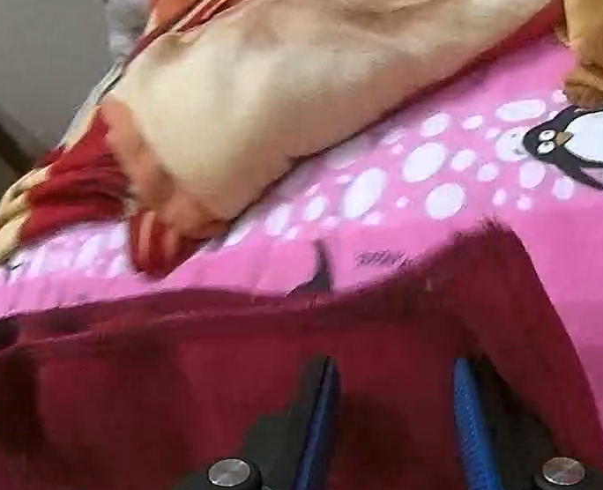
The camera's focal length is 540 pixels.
**Question:** The point at (263,118) is how far from the camera in centimeters?
**Answer:** 22.0 centimeters

**Question:** Q: distance between the point at (154,238) and the point at (63,33) in centimeters?
**Answer:** 135.5 centimeters

**Question:** How far away from the viewer does the point at (63,33) sit in centimeters?
**Answer:** 132.1 centimeters

**Question:** Do you think the point at (168,332) or the point at (265,128) is closer to the camera?
**Answer:** the point at (168,332)

**Question:** depth from camera for the point at (576,464)
Give it in centimeters.
**Answer:** 7.3 centimeters

**Question:** If you measured straight from the point at (168,332) to the point at (298,138) with a ruler, what would you get in centimeters?
**Answer:** 9.4 centimeters

**Question:** how far away is the point at (298,138) from the camera in this shot
Give it in centimeters.
**Answer:** 22.2 centimeters

